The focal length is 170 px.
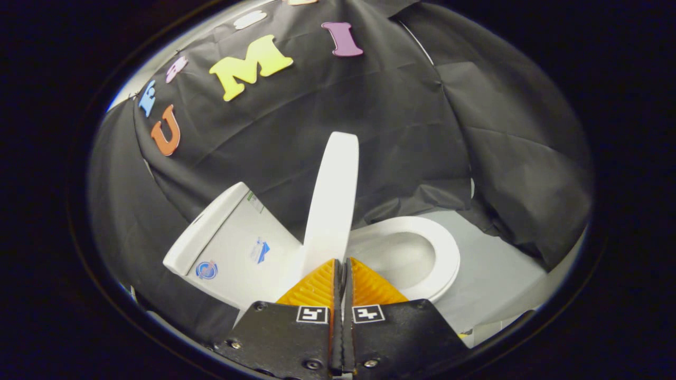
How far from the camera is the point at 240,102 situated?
624mm

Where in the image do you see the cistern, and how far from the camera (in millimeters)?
(232,248), 314 millimeters

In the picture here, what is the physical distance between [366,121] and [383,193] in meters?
0.53

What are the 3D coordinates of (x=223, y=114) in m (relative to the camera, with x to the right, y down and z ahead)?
(-0.637, -0.479, 0.635)

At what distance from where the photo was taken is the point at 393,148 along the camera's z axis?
0.91 meters

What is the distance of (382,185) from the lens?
41.25 inches

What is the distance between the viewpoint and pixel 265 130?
75.0cm

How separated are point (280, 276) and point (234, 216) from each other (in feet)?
0.78

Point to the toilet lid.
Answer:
[331,203]

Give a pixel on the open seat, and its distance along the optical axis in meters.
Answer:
(446,258), 0.339 meters

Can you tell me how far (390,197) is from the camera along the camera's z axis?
43.48 inches

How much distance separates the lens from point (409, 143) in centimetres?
86.8

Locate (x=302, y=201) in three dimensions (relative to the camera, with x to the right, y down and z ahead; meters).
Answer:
(-0.253, 0.063, 1.044)

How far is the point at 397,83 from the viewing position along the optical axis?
0.64m

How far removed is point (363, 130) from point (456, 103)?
0.51 metres

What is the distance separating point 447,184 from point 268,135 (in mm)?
1084

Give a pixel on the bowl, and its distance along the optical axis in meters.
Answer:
[393,258], 0.500 meters

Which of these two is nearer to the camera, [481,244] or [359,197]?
[481,244]

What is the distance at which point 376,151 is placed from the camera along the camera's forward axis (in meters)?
0.92

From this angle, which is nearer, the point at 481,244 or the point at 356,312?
the point at 356,312

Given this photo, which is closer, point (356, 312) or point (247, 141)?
point (356, 312)
